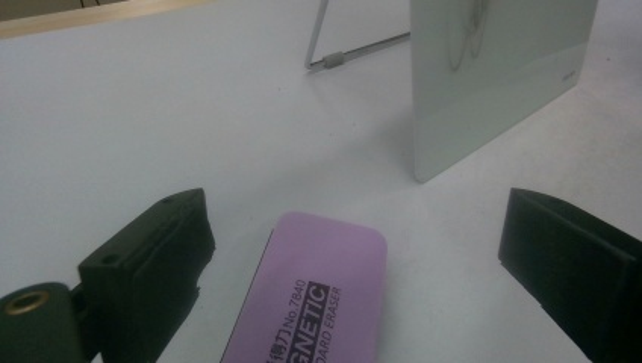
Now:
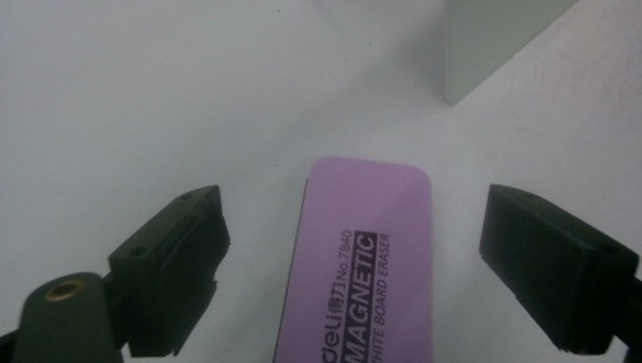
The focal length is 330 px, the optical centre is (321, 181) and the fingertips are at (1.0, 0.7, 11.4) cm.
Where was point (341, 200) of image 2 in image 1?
[301, 251]
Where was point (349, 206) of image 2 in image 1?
[307, 257]
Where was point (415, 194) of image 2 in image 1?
[372, 254]
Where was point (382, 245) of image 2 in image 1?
[332, 298]
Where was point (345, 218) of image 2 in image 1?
[303, 268]
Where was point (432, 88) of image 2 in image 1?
[403, 168]
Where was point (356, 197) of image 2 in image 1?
[315, 250]
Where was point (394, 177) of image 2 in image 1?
[353, 236]
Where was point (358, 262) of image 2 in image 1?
[307, 312]
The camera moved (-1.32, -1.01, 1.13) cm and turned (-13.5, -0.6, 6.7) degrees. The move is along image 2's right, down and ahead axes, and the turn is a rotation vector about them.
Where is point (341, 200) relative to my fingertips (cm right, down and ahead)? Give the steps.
Match in image 1: (301, 251)
Lens distortion: small
Corrected for the turn = (301, 251) rotated by (13.5, 0.6, -6.7) degrees = (308, 174)
Shift in x = 308 − 341 = -33 px
Pixels from centre = 308 − 321 = -13 px
Depth = (focal length × move right − pixels from centre × move ahead) / shift = (330 × (-1.32) − (-13) × 1.13) / (-33) = (-435.6 − (-14.69)) / (-33) = -420.91 / (-33) = 12.8 cm
Right of the camera = (x − centre x) × depth / focal length = (341 − 321) × 12.8 / 330 = 0.8 cm
Down from the camera = (y − centre y) × depth / focal length = (200 − 181) × 12.8 / 330 = 0.7 cm
From the fingertips = (right, down, depth) − fingertips = (0.8, 0.7, 12.8) − (1.0, 0.7, 11.4) = (-0.2, 0.0, 1.4) cm
Is that point where the fingertips would close? maybe
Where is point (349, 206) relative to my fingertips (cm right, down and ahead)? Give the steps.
Match in image 1: (307, 257)
Lens distortion: small
Corrected for the turn = (307, 257) rotated by (13.5, 0.6, -6.7) degrees = (315, 179)
Shift in x = 315 − 349 = -34 px
Pixels from centre = 315 − 321 = -6 px
Depth = (focal length × move right − pixels from centre × move ahead) / shift = (330 × (-1.32) − (-6) × 1.13) / (-34) = (-435.6 − (-6.78)) / (-34) = -428.82 / (-34) = 12.6 cm
Right of the camera = (x − centre x) × depth / focal length = (349 − 321) × 12.6 / 330 = 1.1 cm
Down from the camera = (y − centre y) × depth / focal length = (206 − 181) × 12.6 / 330 = 1.0 cm
From the fingertips = (right, down, depth) − fingertips = (1.1, 1.0, 12.6) − (1.0, 0.7, 11.4) = (0.1, 0.3, 1.2) cm
Is that point where the fingertips would close? maybe
